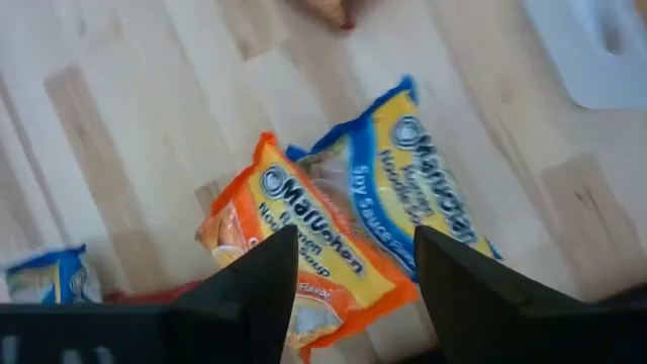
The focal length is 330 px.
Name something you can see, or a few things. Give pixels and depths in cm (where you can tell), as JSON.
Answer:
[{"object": "orange packet", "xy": [302, 268]}, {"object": "blue packet", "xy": [414, 211], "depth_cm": 20.9}]

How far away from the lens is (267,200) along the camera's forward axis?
0.22 m

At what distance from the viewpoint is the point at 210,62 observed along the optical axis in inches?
11.11

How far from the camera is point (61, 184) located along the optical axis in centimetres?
29.6

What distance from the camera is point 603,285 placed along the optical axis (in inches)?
9.58

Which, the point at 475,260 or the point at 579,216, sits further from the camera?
the point at 579,216

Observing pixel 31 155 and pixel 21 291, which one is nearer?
pixel 21 291

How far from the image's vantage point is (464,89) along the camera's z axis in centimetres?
25.9

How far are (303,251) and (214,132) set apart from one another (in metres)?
0.14

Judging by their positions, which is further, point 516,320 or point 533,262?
point 533,262

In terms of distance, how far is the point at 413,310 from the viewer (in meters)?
0.26

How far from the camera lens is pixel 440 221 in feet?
0.68

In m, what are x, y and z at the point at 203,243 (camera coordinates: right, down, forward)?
(-0.096, 0.046, 0.250)

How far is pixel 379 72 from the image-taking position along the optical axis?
26.6cm

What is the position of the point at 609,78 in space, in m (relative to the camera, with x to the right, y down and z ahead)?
(0.185, -0.069, 0.212)

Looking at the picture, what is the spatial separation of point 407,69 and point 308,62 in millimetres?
82

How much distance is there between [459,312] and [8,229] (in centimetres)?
39.9

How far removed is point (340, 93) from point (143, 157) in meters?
0.18
